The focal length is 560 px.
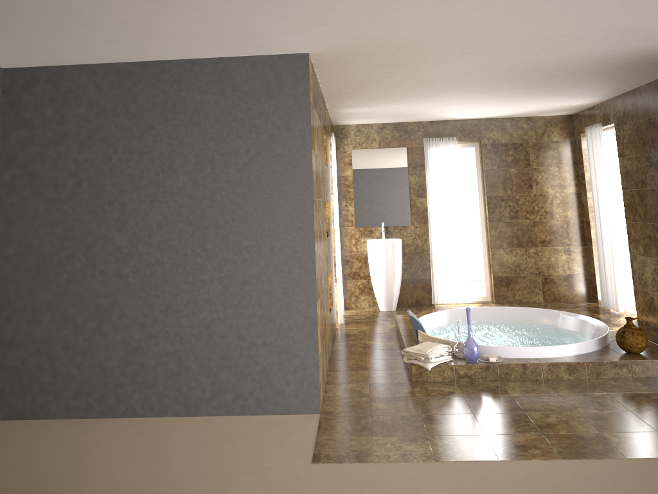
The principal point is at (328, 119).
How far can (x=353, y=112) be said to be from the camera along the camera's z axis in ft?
22.6

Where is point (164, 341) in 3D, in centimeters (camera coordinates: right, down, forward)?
(-114, 154, 385)

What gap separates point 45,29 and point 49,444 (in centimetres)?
253

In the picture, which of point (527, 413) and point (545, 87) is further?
point (545, 87)

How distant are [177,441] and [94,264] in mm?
1324

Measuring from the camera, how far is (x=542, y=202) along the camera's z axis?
7567 mm

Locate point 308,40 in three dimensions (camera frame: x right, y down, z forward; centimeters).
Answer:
(-14, -54, 380)

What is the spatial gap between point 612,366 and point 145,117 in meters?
4.01

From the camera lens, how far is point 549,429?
10.9 feet

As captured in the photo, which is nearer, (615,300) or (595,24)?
(595,24)

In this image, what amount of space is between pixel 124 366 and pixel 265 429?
1.10 m

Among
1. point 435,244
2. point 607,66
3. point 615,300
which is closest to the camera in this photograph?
point 607,66

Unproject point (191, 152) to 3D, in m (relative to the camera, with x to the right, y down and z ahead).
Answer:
(-1.00, 0.24, 4.04)

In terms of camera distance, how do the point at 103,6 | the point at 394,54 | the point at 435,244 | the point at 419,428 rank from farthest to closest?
the point at 435,244 → the point at 394,54 → the point at 419,428 → the point at 103,6

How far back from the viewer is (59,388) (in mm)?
3842

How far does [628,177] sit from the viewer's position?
622 cm

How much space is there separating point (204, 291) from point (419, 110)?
12.5 ft

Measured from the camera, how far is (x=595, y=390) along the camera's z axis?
13.1ft

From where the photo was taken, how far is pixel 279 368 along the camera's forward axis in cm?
378

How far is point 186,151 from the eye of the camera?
13.3ft

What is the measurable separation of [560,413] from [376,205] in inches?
167

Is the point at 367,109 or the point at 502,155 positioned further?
the point at 502,155

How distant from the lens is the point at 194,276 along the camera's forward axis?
12.8 feet
